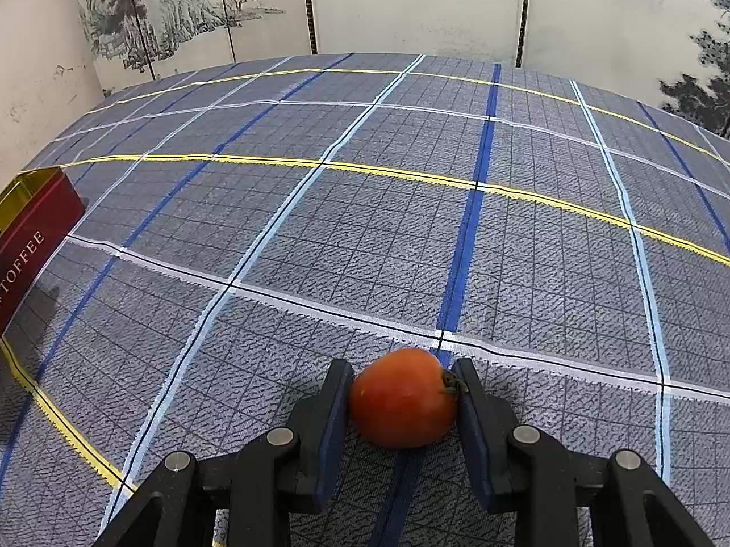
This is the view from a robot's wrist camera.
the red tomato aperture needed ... 3 centimeters
